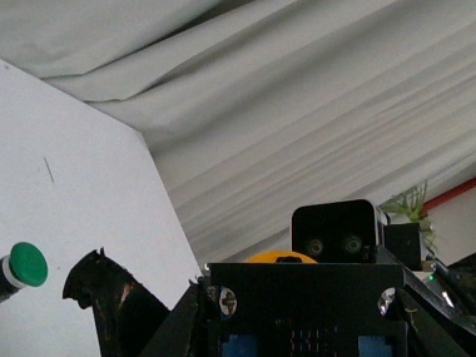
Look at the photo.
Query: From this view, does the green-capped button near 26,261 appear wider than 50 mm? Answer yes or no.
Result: No.
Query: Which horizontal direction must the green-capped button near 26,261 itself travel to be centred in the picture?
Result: right
